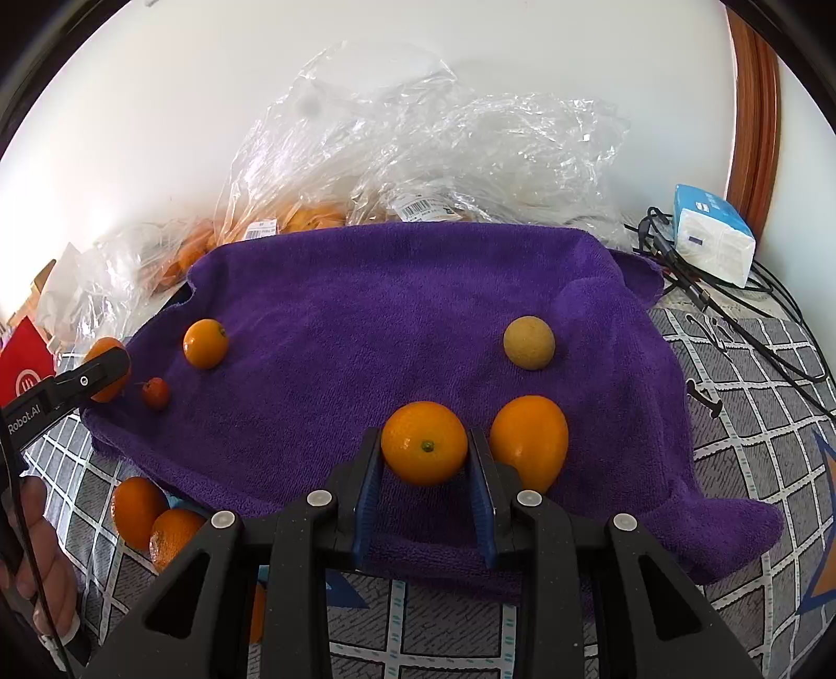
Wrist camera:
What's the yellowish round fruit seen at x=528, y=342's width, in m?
Looks like 0.026 metres.
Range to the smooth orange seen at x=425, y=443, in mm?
Estimated at 99 millimetres.
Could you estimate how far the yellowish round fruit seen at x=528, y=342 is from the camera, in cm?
Maybe 14.9 centimetres.
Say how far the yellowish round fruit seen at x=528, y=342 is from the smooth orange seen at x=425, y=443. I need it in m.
Straight line: 0.078 metres.
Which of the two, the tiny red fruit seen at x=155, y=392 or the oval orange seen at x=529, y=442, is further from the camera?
That's the tiny red fruit.
